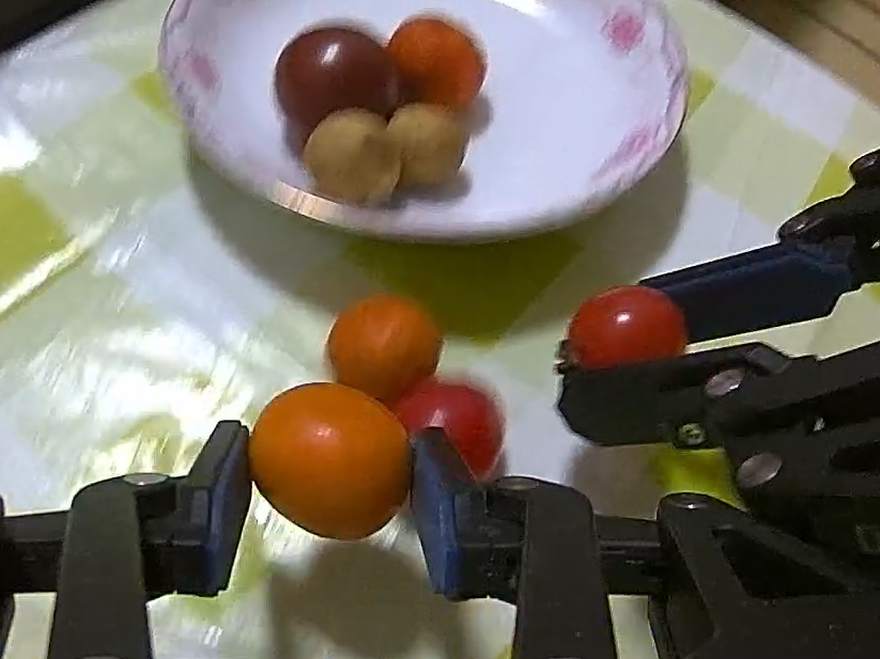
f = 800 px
1. Does the orange located at (332, 458) surpass 0.017 m in width? Write 1 for yes and 0 for no.
1
2. Tell me the distance between the camera and the white flowered plate located at (581, 106). A rough figure will do.
approximately 0.28 m
3. Give me the direct distance from the oval red tomato located at (450, 405) to the white flowered plate located at (581, 106). A rough figure will do.
approximately 0.14 m
4. Now find how far the small tan round fruit located at (350, 155) is from the orange located at (332, 458). A rough figure will do.
approximately 0.11 m
